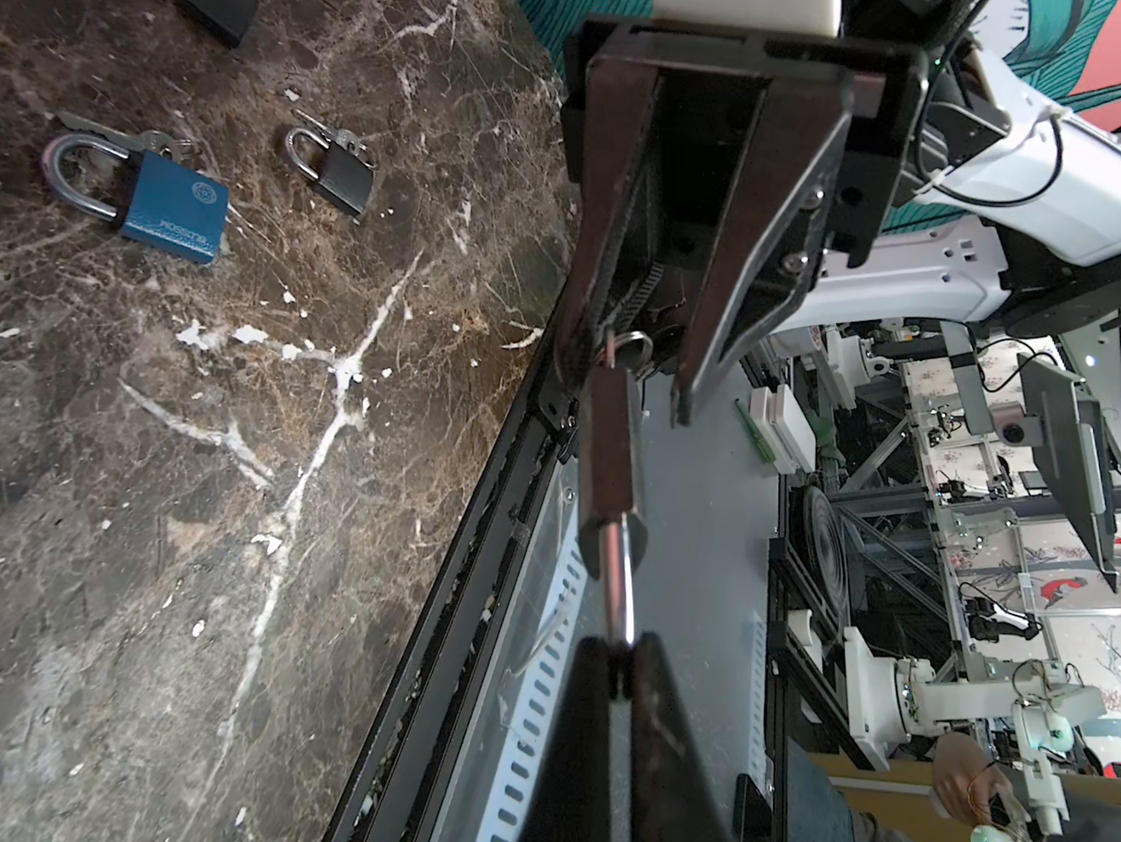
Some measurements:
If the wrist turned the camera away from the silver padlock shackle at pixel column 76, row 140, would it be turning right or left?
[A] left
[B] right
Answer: [B] right
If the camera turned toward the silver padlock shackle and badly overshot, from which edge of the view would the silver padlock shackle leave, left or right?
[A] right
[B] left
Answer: [A] right
